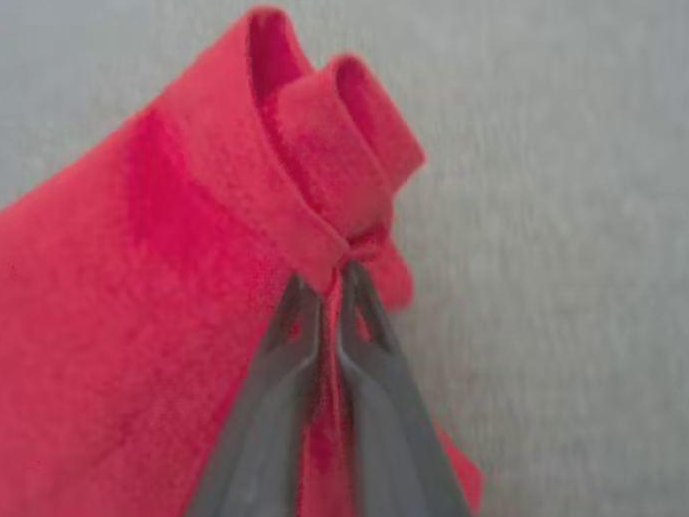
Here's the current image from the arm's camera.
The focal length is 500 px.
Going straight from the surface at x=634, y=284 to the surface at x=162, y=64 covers 217 mm.
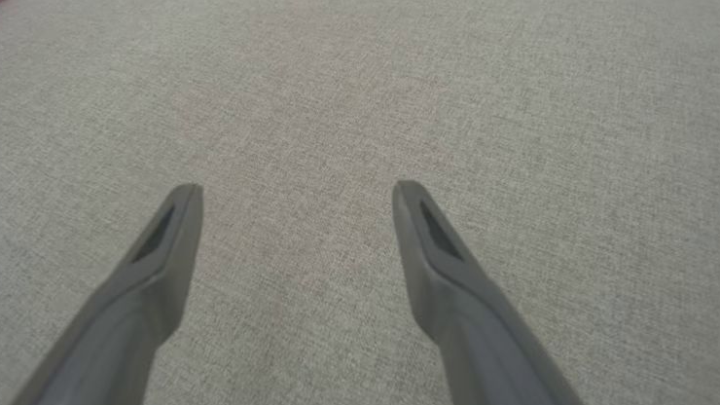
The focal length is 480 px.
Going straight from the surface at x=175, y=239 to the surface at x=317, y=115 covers 136 mm.
